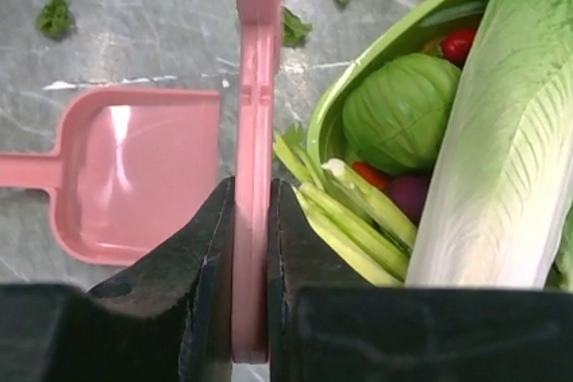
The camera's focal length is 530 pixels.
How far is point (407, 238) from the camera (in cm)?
33.3
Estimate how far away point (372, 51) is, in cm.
37.8
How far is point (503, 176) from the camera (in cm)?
28.9
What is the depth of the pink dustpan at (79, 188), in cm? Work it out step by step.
True size ≈ 12.8 cm
Edges: (77, 258), (84, 93)
Size in the image = sqrt((84 - 77)^2 + (258 - 93)^2) = 165 px
Distance = focal length * true size / size in the image = 530 * 12.8 / 165 = 41.1 cm
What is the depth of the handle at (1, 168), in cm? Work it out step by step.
True size ≈ 2.6 cm
Edges: (1, 186), (2, 152)
Size in the image = sqrt((2 - 1)^2 + (186 - 152)^2) = 34 px
Distance = focal length * true size / size in the image = 530 * 2.6 / 34 = 40.5 cm
